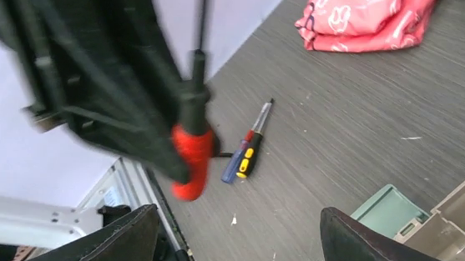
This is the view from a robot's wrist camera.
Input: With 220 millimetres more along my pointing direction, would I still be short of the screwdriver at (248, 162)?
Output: Yes
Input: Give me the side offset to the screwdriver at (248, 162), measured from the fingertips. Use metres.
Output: 0.011 to the right
